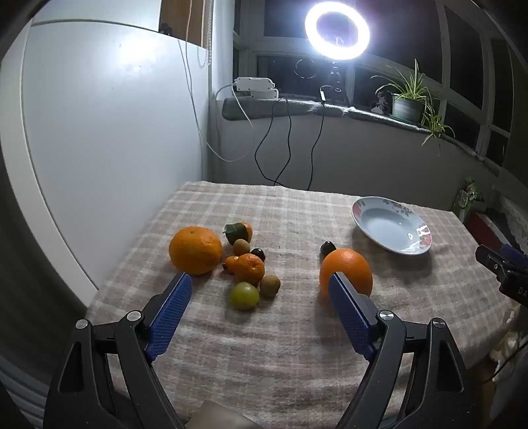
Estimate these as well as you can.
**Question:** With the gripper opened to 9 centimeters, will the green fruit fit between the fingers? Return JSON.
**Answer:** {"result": true}

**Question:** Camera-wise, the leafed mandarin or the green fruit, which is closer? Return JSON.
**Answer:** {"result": "green fruit"}

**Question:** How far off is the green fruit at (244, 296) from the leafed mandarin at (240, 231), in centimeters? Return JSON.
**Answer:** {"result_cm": 10.7}

